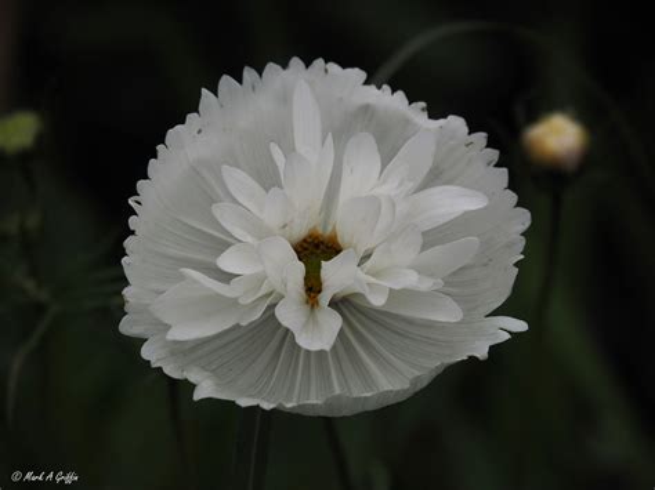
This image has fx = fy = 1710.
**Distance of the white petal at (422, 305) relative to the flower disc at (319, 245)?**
From the flower disc at (319, 245) to the white petal at (422, 305) it is 0.027 meters.

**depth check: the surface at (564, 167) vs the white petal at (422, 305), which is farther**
Of the surface at (564, 167) and the white petal at (422, 305), the more distant from the viewpoint is the surface at (564, 167).

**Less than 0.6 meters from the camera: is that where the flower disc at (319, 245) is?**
Yes

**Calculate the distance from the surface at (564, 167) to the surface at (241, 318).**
The distance from the surface at (564, 167) to the surface at (241, 318) is 0.123 meters.

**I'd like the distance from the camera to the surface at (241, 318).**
In this image, the depth of the surface at (241, 318) is roughly 0.307 meters.

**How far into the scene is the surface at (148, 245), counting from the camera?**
The picture puts the surface at (148, 245) at a depth of 0.317 meters.

